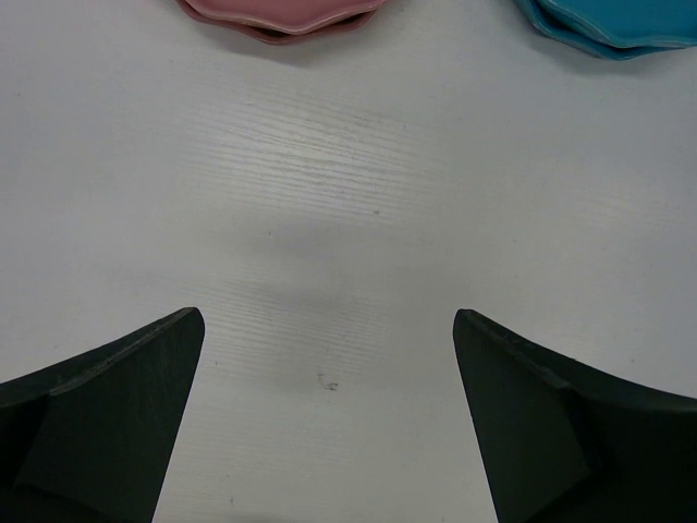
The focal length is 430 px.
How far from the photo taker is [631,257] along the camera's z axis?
311mm

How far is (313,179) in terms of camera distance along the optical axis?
28.9cm

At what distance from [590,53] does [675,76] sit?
0.065 meters

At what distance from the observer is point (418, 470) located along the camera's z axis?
32.4cm

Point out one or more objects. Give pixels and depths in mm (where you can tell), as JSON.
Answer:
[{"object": "blue plate", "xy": [611, 24], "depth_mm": 256}, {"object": "pink plate", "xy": [285, 15]}]

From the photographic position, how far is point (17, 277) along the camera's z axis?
0.286m

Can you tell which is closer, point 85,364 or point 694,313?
point 85,364

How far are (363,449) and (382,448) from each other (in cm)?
1.5

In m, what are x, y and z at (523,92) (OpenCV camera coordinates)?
(0.123, -0.121, 0.290)

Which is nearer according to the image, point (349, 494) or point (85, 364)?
point (85, 364)

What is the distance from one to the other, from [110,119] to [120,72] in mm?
30

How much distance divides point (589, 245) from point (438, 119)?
144 millimetres

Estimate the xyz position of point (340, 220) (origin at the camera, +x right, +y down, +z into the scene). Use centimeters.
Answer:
(-0.3, -3.3, 29.4)

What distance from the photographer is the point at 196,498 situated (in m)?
0.316

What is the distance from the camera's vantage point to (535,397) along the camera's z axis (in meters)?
0.088

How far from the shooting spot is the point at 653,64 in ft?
0.962

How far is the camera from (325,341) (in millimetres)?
305
